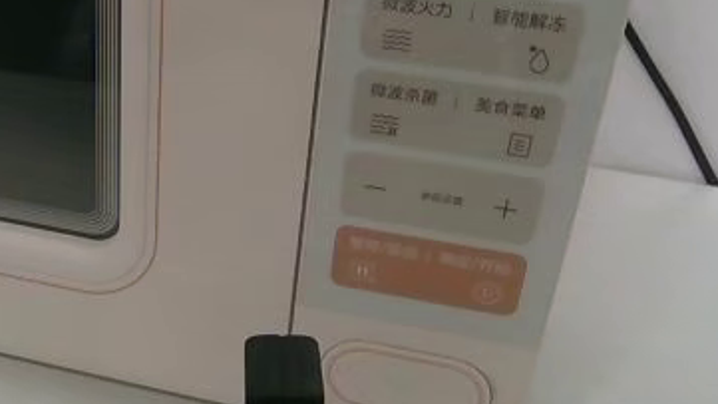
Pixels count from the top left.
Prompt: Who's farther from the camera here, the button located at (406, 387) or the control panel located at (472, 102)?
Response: The button.

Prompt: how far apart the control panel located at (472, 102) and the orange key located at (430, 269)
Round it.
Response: Approx. 6 cm.

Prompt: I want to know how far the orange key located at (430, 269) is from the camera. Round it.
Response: Approx. 25 cm.

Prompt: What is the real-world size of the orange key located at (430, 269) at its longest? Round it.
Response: Approx. 6 cm.

